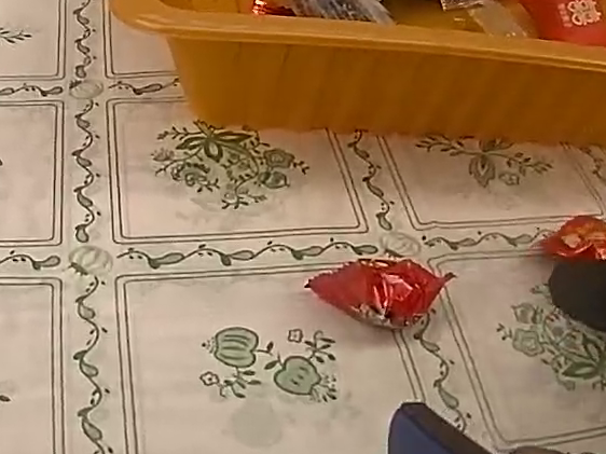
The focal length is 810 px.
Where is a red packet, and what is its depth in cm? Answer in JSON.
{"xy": [389, 293], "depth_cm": 22.2}
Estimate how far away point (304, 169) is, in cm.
28.1
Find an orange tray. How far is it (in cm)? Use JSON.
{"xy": [419, 80], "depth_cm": 26.3}
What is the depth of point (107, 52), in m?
0.322
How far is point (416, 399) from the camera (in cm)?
21.8
